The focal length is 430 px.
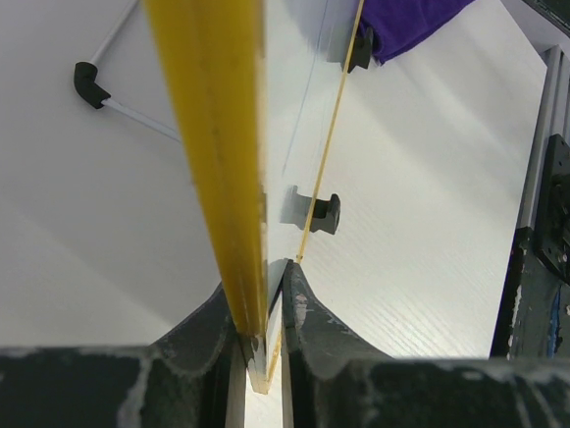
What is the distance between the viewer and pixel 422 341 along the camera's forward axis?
0.31 metres

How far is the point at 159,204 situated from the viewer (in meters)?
0.23

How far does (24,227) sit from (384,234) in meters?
0.23

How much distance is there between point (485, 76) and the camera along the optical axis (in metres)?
0.48

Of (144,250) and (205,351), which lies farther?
(144,250)

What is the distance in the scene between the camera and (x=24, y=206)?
0.19 m

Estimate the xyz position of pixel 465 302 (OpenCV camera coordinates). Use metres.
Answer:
(0.148, 0.073, 0.354)

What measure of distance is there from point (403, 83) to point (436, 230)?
135mm

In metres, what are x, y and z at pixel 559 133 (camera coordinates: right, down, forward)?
(0.335, -0.099, 0.528)

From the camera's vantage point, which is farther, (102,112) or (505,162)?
(505,162)

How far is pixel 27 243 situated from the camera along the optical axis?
185 millimetres

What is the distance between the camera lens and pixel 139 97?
0.772 ft

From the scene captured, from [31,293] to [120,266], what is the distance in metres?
0.04

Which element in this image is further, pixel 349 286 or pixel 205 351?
pixel 349 286

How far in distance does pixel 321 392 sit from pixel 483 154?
0.45 meters

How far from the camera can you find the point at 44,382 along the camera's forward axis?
32mm

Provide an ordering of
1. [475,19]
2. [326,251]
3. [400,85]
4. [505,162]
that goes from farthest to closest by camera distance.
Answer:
1. [475,19]
2. [505,162]
3. [400,85]
4. [326,251]

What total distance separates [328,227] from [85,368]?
241 millimetres

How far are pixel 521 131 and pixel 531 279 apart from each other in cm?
17.7

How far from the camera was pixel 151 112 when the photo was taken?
9.34 inches

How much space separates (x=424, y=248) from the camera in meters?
0.34

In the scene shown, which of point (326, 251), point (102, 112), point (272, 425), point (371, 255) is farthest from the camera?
point (371, 255)

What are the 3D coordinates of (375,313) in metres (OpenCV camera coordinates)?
(0.062, 0.069, 0.294)
